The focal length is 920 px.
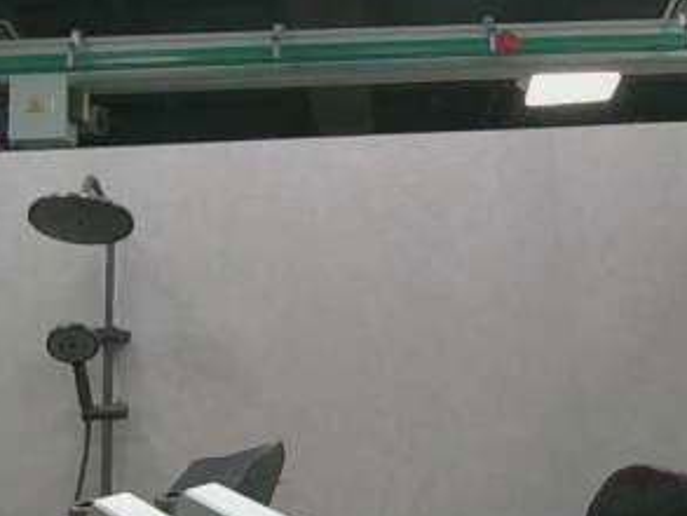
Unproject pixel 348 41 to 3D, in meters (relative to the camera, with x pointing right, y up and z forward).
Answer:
(0.031, 1.030, 4.392)

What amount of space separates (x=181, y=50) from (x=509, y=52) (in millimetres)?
1538

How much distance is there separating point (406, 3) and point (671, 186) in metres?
3.572

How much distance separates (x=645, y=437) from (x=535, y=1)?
3.951 m

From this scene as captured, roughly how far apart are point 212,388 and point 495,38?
2613 mm

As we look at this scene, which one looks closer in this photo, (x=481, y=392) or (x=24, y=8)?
(x=481, y=392)

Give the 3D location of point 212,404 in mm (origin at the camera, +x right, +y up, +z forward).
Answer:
(-325, -371, 2388)

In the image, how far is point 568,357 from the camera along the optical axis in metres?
2.374

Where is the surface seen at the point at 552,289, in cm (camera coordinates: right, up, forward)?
(56.0, -8.6, 242.0)

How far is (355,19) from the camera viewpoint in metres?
4.898

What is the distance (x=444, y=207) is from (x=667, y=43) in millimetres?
2453

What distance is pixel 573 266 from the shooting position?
2.432 metres

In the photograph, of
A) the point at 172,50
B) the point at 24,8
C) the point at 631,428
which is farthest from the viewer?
the point at 24,8

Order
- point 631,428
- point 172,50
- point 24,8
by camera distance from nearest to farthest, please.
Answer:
point 631,428 → point 172,50 → point 24,8

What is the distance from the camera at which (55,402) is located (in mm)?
2408

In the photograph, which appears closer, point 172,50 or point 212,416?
point 212,416

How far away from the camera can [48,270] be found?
249.2 cm

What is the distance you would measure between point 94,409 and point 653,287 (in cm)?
146.3

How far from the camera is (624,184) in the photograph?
2482mm

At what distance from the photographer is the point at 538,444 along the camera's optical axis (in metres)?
2.324

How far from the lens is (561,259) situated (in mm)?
2439

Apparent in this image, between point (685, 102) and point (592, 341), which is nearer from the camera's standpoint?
point (592, 341)

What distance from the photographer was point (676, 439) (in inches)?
90.89
